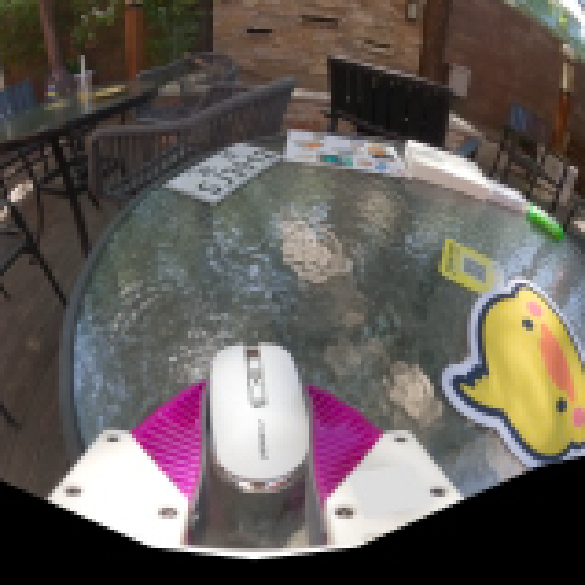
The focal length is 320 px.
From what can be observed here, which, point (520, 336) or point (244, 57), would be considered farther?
point (244, 57)

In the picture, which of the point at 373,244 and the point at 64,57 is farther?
the point at 64,57

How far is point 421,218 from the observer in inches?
15.55

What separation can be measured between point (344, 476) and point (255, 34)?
4.265 meters

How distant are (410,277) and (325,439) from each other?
239 mm

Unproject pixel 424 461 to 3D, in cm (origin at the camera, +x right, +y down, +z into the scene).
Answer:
(4.5, 5.6, 8.9)

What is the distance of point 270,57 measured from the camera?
3170 millimetres

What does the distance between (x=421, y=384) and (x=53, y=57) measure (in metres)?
4.547

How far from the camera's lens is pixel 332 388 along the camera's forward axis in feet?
0.723

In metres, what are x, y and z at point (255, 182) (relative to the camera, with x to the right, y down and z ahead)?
(-0.047, -0.147, 0.409)

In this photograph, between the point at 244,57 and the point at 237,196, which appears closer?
the point at 237,196

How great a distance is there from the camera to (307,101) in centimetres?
198.7

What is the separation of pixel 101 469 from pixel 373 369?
199 mm

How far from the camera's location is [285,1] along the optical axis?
260.3cm

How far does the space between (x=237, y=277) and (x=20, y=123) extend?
1.193 metres

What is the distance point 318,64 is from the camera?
126.76 inches

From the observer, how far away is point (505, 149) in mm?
2110

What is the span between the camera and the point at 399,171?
49.0 centimetres

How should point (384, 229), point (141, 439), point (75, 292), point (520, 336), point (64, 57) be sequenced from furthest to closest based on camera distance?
point (64, 57) > point (384, 229) > point (520, 336) > point (75, 292) > point (141, 439)

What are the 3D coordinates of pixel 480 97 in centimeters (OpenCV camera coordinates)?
(282.9, -267.4, 335.9)

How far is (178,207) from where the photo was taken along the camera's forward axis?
351 mm

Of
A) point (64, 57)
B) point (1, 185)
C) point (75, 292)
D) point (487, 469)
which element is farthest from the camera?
point (64, 57)

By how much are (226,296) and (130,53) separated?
3485 millimetres
